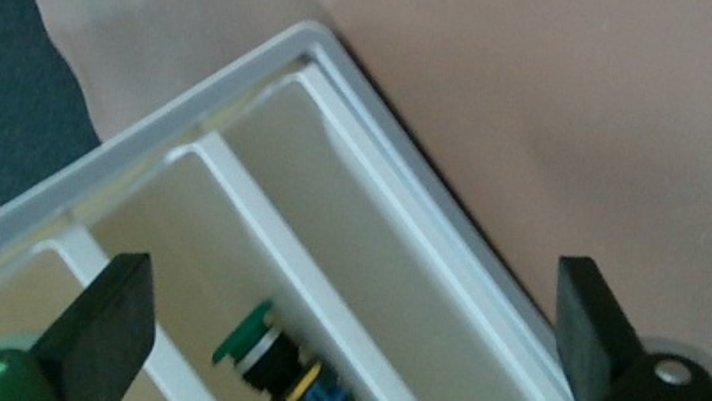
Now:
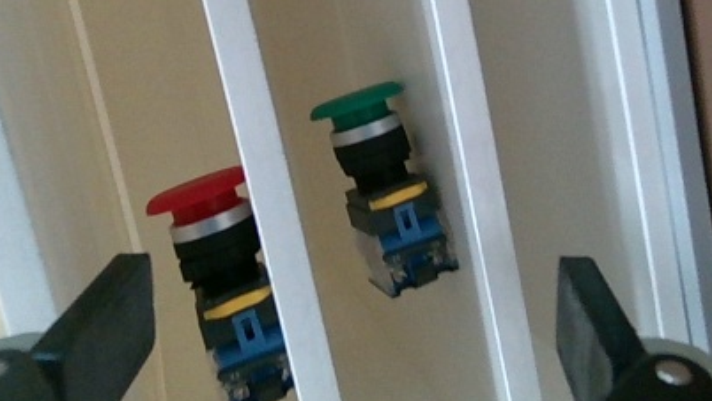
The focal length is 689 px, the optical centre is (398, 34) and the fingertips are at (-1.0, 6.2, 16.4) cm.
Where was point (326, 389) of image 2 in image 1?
out of view
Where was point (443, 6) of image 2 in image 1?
[269, 231]
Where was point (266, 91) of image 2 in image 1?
[176, 353]
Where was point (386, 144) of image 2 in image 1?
[278, 351]
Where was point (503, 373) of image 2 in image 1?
out of view
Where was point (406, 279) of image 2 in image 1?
out of view
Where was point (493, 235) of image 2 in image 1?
[377, 369]
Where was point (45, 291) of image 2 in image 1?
out of view
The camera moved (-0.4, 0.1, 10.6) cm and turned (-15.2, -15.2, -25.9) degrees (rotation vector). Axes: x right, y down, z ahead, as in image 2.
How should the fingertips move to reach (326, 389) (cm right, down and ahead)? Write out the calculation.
In image 1: out of view, so can't triangulate
Estimated depth ≈ 19.6 cm
Right of the camera = (x − centre x) × depth / focal length = (326 − 398) × 19.6 / 689 = -2.0 cm
Down from the camera = (y − centre y) × depth / focal length = (389 − 34) × 19.6 / 689 = 10.1 cm
Offset = (right, down, depth) − fingertips = (-2.0, 10.1, 19.6) − (-1.0, 6.2, 16.4) = (-1.0, 3.9, 3.2) cm
Between the fingers? no
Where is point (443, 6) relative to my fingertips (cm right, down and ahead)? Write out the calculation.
In image 1: (269, 231)
Lens distortion: small
Without the rotation = (269, 231) rotated by (15.2, 15.2, 25.9) degrees = (420, 14)
Disparity in x = 420 − 443 = -23 px
Pixels from centre = 420 − 398 = 22 px
Depth = (focal length × move right − pixels from centre × move ahead) / disparity = (689 × (-0.4) − 22 × 10.6) / (-23) = (-275.6 − 233.2) / (-23) = -508.8 / (-23) = 22.1 cm
Right of the camera = (x − centre x) × depth / focal length = (443 − 398) × 22.1 / 689 = 1.4 cm
Down from the camera = (y − centre y) × depth / focal length = (6 − 34) × 22.1 / 689 = -0.9 cm
Offset = (right, down, depth) − fingertips = (1.4, -0.9, 22.1) − (-1.0, 6.2, 16.4) = (2.4, -7.1, 5.7) cm
Between the fingers? no
